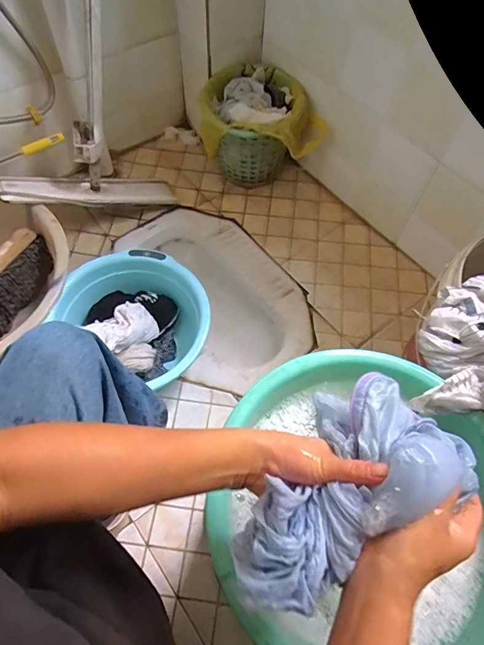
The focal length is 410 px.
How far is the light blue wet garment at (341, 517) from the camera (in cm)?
32.7
